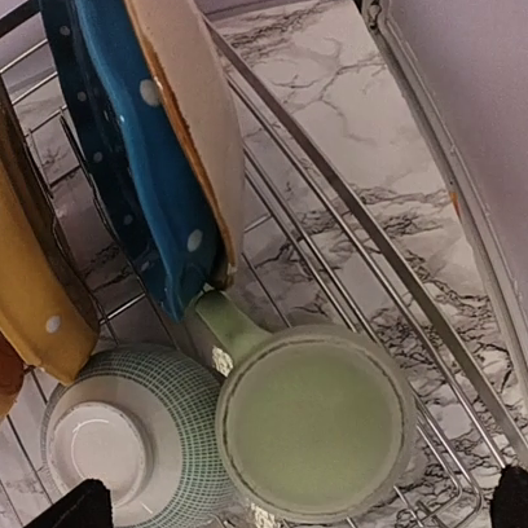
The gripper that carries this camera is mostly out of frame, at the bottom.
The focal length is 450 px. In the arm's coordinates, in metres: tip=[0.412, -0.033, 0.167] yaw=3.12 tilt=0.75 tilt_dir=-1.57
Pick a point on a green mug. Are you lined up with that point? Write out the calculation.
Green mug: pixel (315, 409)
Going straight down, the gripper lands at: (301, 488)
Offset right in the image ≈ 0.005 m
Offset up in the image ≈ 0.023 m
Image right, in the arm's axes = (cos(yaw), sin(yaw)) = (cos(3.12), sin(3.12)) = (-1.000, 0.022)
Image up, in the arm's axes = (-sin(yaw), cos(yaw)) = (-0.022, -1.000)
Move = offset right * image right + offset up * image up = 0.005 * (-1.000, 0.022) + 0.023 * (-0.022, -1.000) = (-0.006, -0.023) m
Goal = tip + move = (0.412, -0.033) + (-0.006, -0.023) = (0.406, -0.056) m
Distance to move = sqrt((-0.006)^2 + (-0.023)^2) = 0.024 m
Lined up (within 0.02 m)? 0.024 >= 0.02, so no
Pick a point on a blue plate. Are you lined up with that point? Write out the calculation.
Blue plate: pixel (122, 123)
Going straight down, the gripper lands at: (301, 488)
Offset right in the image ≈ -0.045 m
Offset up in the image ≈ 0.094 m
Image right, in the arm's axes = (cos(yaw), sin(yaw)) = (cos(3.12), sin(3.12)) = (-1.000, 0.022)
Image up, in the arm's axes = (-sin(yaw), cos(yaw)) = (-0.022, -1.000)
Move = offset right * image right + offset up * image up = -0.045 * (-1.000, 0.022) + 0.094 * (-0.022, -1.000) = (0.043, -0.095) m
Goal = tip + move = (0.412, -0.033) + (0.043, -0.095) = (0.455, -0.128) m
Distance to move = sqrt(0.043^2 + (-0.095)^2) = 0.104 m
Lined up (within 0.02 m)? 0.104 >= 0.02, so no
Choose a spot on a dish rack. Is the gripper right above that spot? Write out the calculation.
Dish rack: pixel (439, 518)
Going straight down, the gripper lands at: (301, 488)
Offset right in the image ≈ 0.081 m
Offset up in the image ≈ -0.045 m
Image right, in the arm's axes = (cos(yaw), sin(yaw)) = (cos(3.12), sin(3.12)) = (-1.000, 0.022)
Image up, in the arm's axes = (-sin(yaw), cos(yaw)) = (-0.022, -1.000)
Move = offset right * image right + offset up * image up = 0.081 * (-1.000, 0.022) + (-0.045) * (-0.022, -1.000) = (-0.080, 0.047) m
Goal = tip + move = (0.412, -0.033) + (-0.080, 0.047) = (0.332, 0.014) m
Distance to move = sqrt((-0.080)^2 + 0.047^2) = 0.093 m
Lined up (within 0.02 m)? 0.093 >= 0.02, so no
